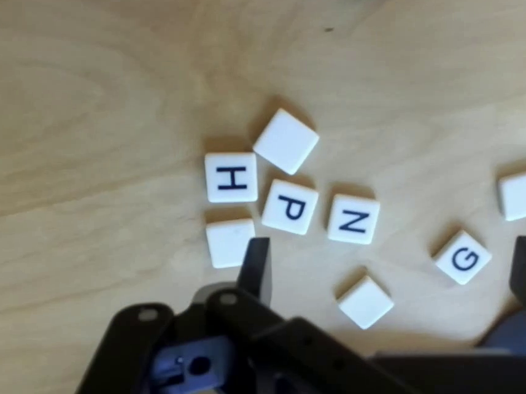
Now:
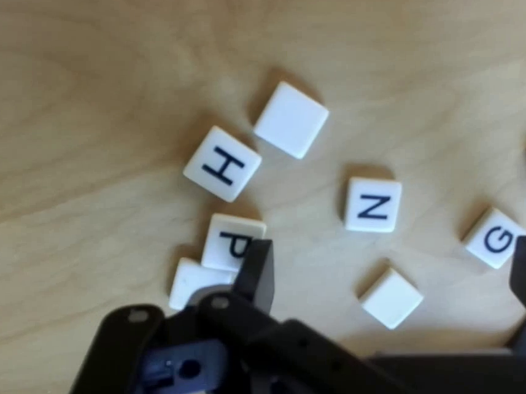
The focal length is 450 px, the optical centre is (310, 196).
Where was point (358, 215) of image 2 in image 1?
[340, 227]
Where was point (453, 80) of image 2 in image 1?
[432, 116]
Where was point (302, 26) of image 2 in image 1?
[302, 62]
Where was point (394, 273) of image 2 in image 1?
[369, 280]
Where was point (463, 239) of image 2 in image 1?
[433, 255]
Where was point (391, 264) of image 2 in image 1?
[367, 272]
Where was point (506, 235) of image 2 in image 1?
[472, 255]
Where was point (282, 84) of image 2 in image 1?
[281, 110]
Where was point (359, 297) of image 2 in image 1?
[338, 299]
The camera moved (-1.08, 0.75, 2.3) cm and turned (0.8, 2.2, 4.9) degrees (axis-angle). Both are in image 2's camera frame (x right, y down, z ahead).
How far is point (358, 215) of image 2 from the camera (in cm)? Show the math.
In image 1: (340, 227)
Lens distortion: small
Without the rotation = (340, 227) rotated by (-0.8, -2.2, -4.9) degrees = (326, 231)
Shift in x = 326 - 358 = -32 px
Pixels from centre = 326 - 310 = 16 px
Depth = (focal length * move right - pixels from centre * move ahead) / shift = (450 * (-1.08) - 16 * 2.3) / (-32) = (-486 - 36.8) / (-32) = -522.8 / (-32) = 16.3 cm
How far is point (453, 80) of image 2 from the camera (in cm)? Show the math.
In image 1: (432, 116)
Lens distortion: small
Without the rotation = (432, 116) rotated by (-0.8, -2.2, -4.9) degrees = (406, 114)
Shift in x = 406 - 453 = -47 px
Pixels from centre = 406 - 310 = 96 px
Depth = (focal length * move right - pixels from centre * move ahead) / shift = (450 * (-1.08) - 96 * 2.3) / (-47) = (-486 - 220.8) / (-47) = -706.8 / (-47) = 15.0 cm
